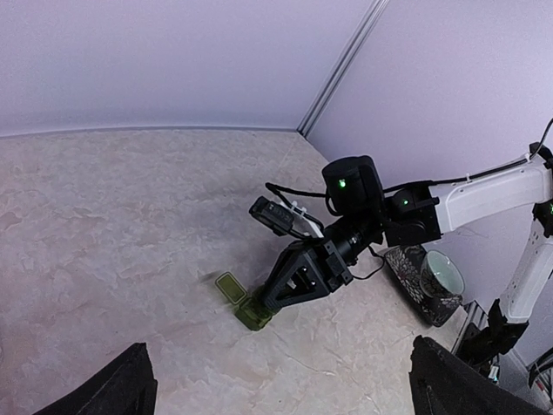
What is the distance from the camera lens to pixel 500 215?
62.4 cm

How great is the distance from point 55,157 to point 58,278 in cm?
23.2

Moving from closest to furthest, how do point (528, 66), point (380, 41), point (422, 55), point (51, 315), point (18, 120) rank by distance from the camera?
1. point (51, 315)
2. point (18, 120)
3. point (528, 66)
4. point (422, 55)
5. point (380, 41)

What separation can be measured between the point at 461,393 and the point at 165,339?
321 millimetres

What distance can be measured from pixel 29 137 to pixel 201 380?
48.2 centimetres

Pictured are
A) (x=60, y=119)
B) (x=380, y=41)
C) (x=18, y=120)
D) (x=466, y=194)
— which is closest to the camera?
(x=466, y=194)

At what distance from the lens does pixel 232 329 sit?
1.180 feet

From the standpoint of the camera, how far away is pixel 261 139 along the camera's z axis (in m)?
0.780

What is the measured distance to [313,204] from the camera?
0.657 m

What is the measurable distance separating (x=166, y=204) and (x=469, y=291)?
2.535 feet

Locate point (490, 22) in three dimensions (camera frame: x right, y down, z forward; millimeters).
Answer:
(533, -462, 537)

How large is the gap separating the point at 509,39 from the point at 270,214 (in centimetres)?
72.4

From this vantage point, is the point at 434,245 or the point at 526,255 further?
the point at 434,245

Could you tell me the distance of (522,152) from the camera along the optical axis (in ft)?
1.839

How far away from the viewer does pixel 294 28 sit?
0.659 metres

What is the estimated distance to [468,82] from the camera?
2.042ft

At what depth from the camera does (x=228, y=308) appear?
14.98 inches

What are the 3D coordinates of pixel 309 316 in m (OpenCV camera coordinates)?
(0.048, 0.159, 0.430)

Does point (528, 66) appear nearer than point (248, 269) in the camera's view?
No

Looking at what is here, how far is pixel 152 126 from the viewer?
62.1cm

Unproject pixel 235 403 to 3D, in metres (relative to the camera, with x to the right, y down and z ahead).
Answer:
(-0.045, 0.215, 0.290)

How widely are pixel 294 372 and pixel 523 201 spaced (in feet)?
1.221
